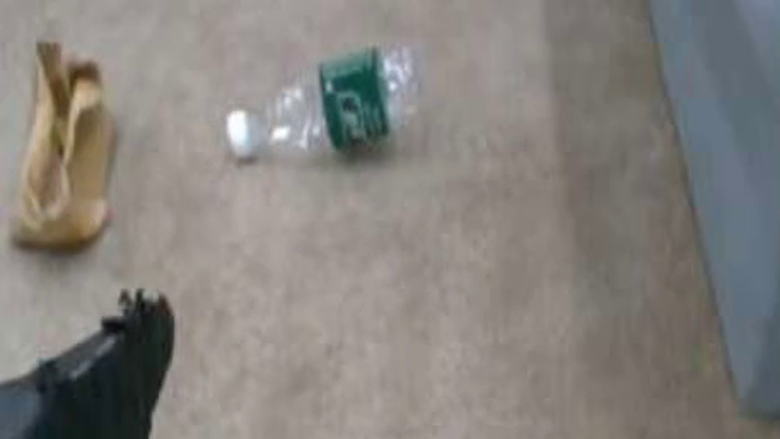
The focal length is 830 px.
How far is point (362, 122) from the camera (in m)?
0.740
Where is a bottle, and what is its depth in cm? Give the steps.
Position in the image: (357, 96)
Edges: (227, 139), (416, 82)
Apparent size = sqrt((416 - 227)**2 + (139 - 82)**2) = 197 px
True size ~ 17.8 cm
Depth = focal length * true size / apparent size = 830 * 17.8 / 197 = 75.0 cm
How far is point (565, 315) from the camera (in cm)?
66.0
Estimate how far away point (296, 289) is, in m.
0.678
